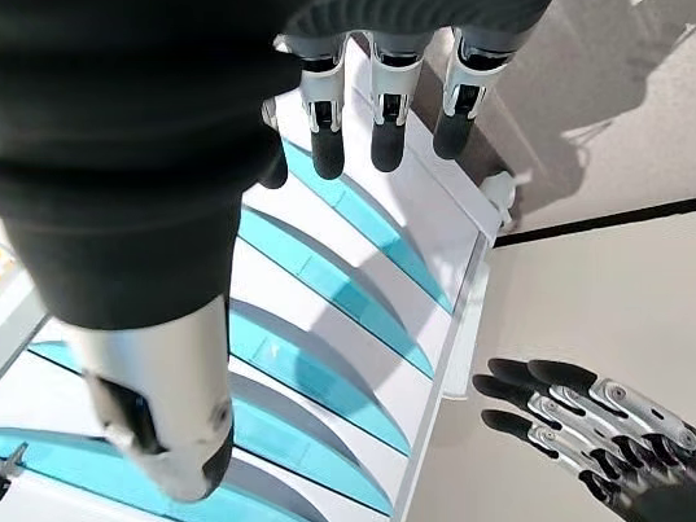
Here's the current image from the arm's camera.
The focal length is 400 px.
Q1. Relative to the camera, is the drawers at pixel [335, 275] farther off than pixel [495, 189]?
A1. no

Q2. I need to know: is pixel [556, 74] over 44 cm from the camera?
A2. yes

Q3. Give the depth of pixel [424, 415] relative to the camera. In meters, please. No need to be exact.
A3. 0.61 m

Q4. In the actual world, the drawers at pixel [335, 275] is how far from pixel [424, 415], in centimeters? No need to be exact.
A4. 27 cm

